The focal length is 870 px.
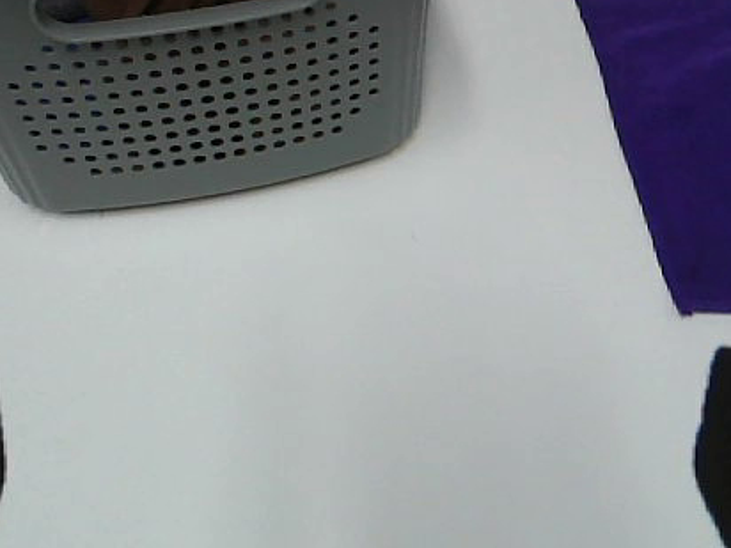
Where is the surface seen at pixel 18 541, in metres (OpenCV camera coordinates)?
(-0.134, 0.102, 0.351)

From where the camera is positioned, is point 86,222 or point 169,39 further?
point 86,222

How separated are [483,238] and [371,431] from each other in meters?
0.12

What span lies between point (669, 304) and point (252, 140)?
8.16 inches

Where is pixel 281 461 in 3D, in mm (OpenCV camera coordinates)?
(-34, 76, 366)

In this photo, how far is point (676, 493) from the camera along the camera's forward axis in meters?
0.35

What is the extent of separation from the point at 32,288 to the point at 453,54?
269mm

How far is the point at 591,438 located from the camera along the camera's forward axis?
0.37 meters

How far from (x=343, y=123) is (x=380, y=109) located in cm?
2.0

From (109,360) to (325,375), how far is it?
0.319 ft

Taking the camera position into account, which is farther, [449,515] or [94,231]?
[94,231]

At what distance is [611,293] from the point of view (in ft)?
1.35

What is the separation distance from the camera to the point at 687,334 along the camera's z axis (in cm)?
39.7

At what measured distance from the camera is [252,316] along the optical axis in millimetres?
408

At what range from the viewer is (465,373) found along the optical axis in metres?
0.39

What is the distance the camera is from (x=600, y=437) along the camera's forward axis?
370mm

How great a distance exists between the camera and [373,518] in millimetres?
353

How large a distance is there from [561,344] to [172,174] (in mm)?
199

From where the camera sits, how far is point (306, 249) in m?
0.43

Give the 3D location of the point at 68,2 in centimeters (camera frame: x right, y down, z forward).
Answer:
(-12.3, -11.2, 35.4)
